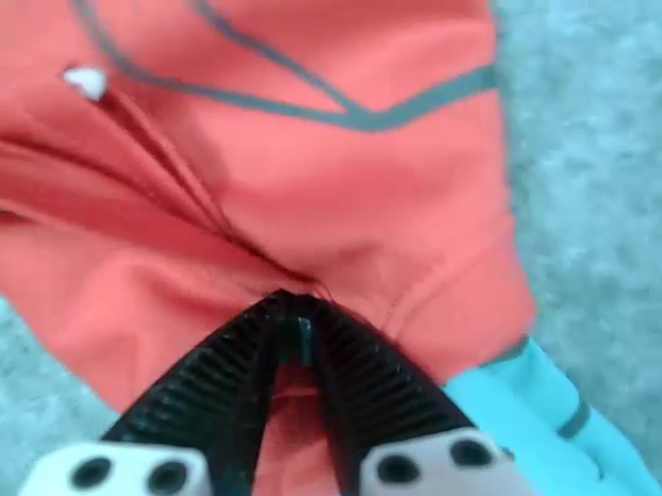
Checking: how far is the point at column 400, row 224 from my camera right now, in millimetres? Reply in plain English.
The point at column 400, row 224 is at a depth of 106 mm.
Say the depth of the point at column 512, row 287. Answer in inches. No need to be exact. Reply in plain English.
In camera coordinates, the point at column 512, row 287 has a depth of 4 in.
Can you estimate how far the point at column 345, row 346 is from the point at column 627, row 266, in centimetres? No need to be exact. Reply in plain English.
Measured point to point, the point at column 627, row 266 and the point at column 345, row 346 are 7 cm apart.
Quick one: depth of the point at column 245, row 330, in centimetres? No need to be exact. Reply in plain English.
From the lens, the point at column 245, row 330 is about 11 cm away.
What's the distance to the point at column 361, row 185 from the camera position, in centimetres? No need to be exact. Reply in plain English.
The point at column 361, row 185 has a depth from the camera of 10 cm.
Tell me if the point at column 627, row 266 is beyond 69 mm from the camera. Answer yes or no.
yes
